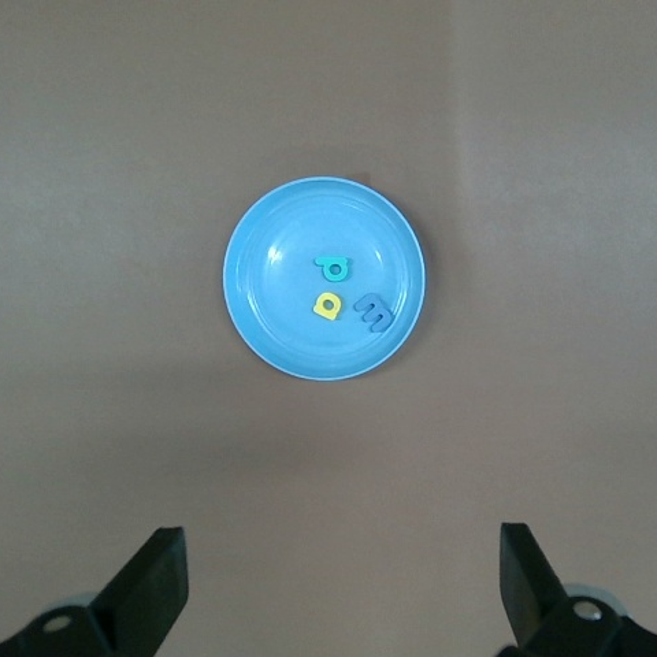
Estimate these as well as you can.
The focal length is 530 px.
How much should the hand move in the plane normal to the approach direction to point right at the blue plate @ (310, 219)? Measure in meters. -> 0.059 m left, then 0.144 m up
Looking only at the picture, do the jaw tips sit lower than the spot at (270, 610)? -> nope
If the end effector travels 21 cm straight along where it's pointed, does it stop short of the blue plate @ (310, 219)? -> yep
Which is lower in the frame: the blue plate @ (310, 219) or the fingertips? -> the fingertips
